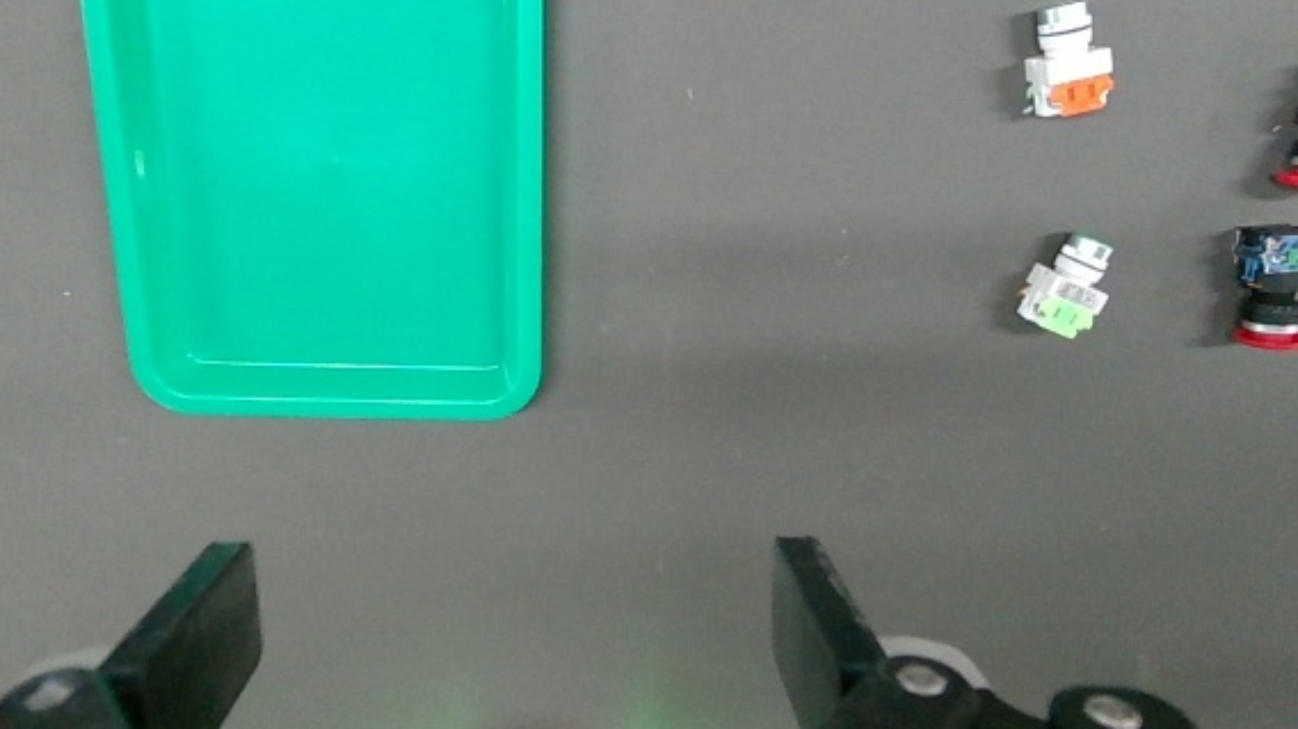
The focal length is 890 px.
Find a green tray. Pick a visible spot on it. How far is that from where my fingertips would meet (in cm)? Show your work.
Where the fingertips would meet: pixel (518, 598), depth ≈ 16.4 cm
Green tray: pixel (316, 35), depth ≈ 53.1 cm
Ahead = object depth - fingertip depth = 53.1 - 16.4 = 36.7 cm
Right of the fingertips ≈ -14.4 cm
Down from the fingertips ≈ -19.9 cm
Total distance = √(ahead² + right² + down²) = √(36.7² + (-14.4)² + (-19.9)²) = 44.2 cm
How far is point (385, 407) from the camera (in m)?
0.574
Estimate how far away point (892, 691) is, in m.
0.104
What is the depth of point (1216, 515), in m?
0.618
